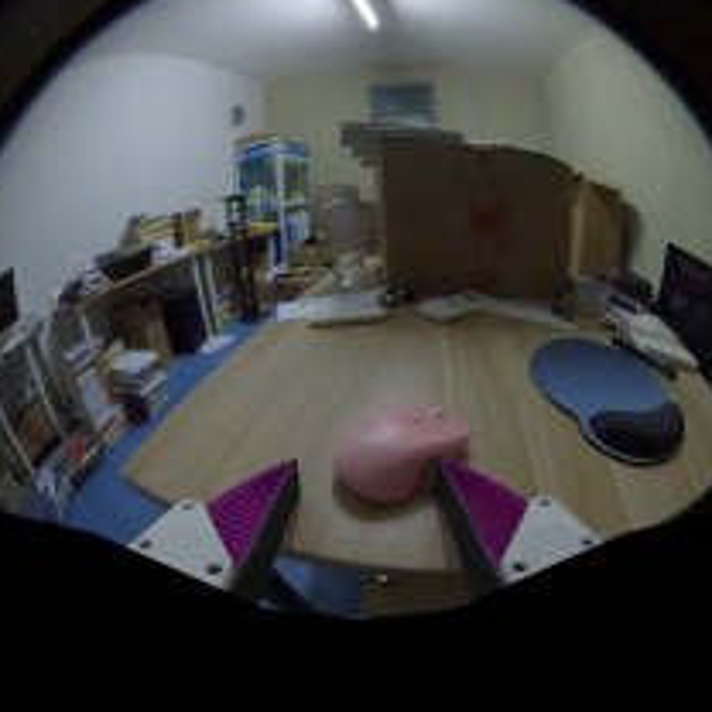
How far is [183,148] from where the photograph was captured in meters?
2.01

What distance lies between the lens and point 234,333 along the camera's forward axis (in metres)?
2.31

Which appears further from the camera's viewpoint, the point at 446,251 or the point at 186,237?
the point at 186,237

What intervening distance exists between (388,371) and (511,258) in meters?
0.39

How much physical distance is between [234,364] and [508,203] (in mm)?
547

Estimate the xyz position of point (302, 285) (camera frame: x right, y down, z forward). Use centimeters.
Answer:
(-46.0, -60.6, 251.9)

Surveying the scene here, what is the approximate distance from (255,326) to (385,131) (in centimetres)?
214.2

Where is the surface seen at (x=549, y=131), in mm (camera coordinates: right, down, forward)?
(2510, -2894, 2343)

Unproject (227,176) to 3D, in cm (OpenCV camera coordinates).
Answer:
(-151.7, -209.4, 280.5)

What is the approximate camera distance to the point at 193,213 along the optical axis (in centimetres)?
208.0

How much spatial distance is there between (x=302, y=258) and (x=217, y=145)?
1.77 metres

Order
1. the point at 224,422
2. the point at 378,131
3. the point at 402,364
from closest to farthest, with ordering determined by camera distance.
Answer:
1. the point at 224,422
2. the point at 402,364
3. the point at 378,131

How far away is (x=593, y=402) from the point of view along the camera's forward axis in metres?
0.23

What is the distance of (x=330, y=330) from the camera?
44.9 cm

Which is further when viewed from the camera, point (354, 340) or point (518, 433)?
point (354, 340)

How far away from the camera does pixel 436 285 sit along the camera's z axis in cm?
56.2

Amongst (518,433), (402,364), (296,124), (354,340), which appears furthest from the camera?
(296,124)

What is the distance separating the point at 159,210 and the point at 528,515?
2.97 m

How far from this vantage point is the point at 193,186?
233.4cm

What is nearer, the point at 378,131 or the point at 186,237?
the point at 378,131

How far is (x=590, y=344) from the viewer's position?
342 millimetres

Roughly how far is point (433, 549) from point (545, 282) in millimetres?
589

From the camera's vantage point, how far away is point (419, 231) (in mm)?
513
